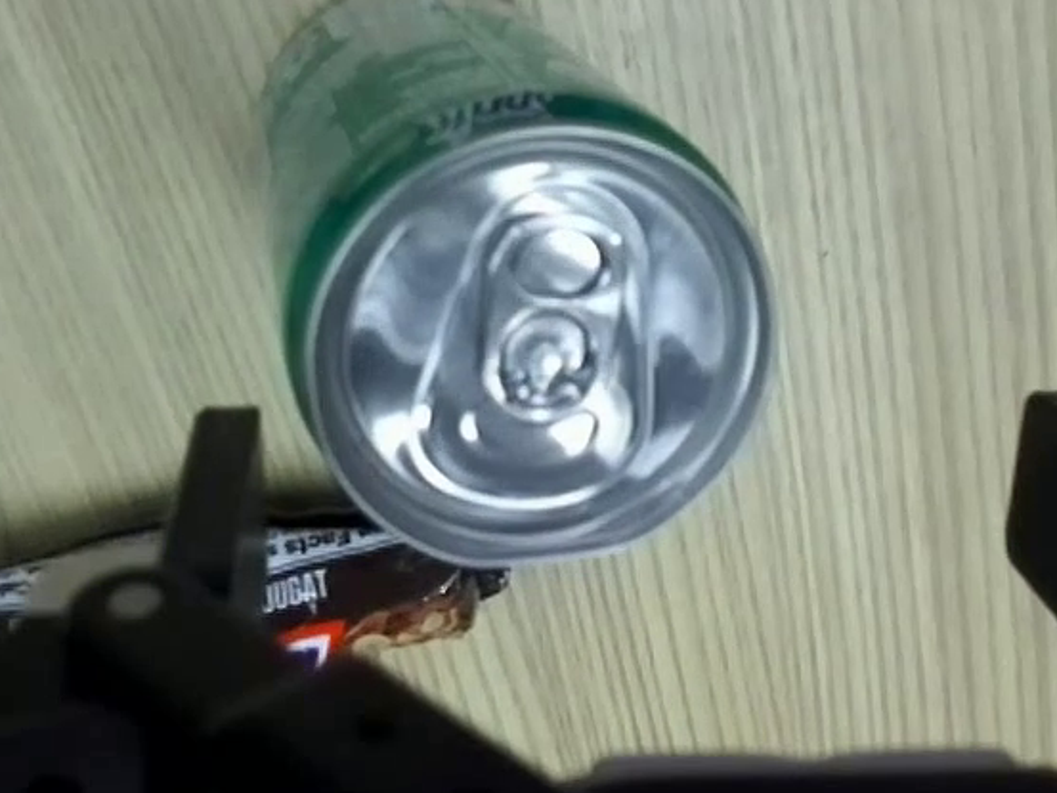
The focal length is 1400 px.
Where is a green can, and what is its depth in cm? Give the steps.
Position in the image: (513, 243)
Opposite edges: (283, 298), (750, 231)
Size in the image = √((750 - 283)² + (298 - 231)²) = 472 px
Real size ≈ 5.2 cm
Distance = focal length · real size / size in the image = 1400 · 5.2 / 472 = 15.4 cm
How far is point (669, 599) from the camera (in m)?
0.30
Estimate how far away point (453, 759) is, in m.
0.09
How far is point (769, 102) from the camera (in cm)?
26.0
